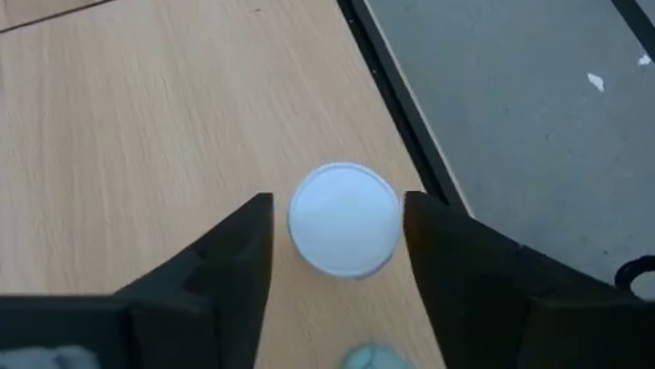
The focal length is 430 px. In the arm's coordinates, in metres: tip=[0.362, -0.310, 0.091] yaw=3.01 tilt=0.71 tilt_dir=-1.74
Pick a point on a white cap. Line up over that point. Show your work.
White cap: at (344, 220)
Spot straight below the gripper: (338, 209)
Offset right in the image ≈ 0.000 m
Offset up in the image ≈ -0.005 m
Image right, in the arm's axes = (cos(yaw), sin(yaw)) = (cos(3.01), sin(3.01)) = (-0.991, 0.131)
Image up, in the arm's axes = (-sin(yaw), cos(yaw)) = (-0.131, -0.991)
Move = offset right * image right + offset up * image up = 0.000 * (-0.991, 0.131) + (-0.005) * (-0.131, -0.991) = (0.001, 0.005) m
New position = tip + move = (0.362, -0.310) + (0.001, 0.005) = (0.363, -0.305) m
Length of the move = sqrt(0.001^2 + 0.005^2) = 0.005 m
Lined up already (within 0.02 m)? 0.005 < 0.02, so yes
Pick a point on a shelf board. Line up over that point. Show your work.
Shelf board: at (139, 134)
Spot straight below the gripper: (338, 209)
Offset right in the image ≈ -0.069 m
Offset up in the image ≈ 0.036 m
Image right, in the arm's axes = (cos(yaw), sin(yaw)) = (cos(3.01), sin(3.01)) = (-0.991, 0.131)
Image up, in the arm's axes = (-sin(yaw), cos(yaw)) = (-0.131, -0.991)
Move = offset right * image right + offset up * image up = -0.069 * (-0.991, 0.131) + 0.036 * (-0.131, -0.991) = (0.064, -0.045) m
New position = tip + move = (0.362, -0.310) + (0.064, -0.045) = (0.426, -0.355) m
Length of the move = sqrt(0.064^2 + (-0.045)^2) = 0.078 m
Lined up already (within 0.02 m)? 0.078 >= 0.02, so no
